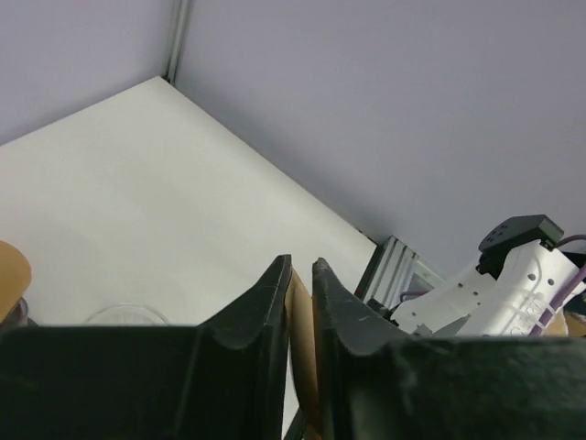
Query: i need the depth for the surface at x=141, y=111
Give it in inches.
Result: 32.5 in
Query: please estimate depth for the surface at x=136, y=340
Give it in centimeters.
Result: 3.4 cm
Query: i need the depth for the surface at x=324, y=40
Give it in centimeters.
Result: 72.8 cm
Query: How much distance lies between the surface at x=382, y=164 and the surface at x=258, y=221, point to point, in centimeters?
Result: 31.8 cm
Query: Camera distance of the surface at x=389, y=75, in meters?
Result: 0.713 m
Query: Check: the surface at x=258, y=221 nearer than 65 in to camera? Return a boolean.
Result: true
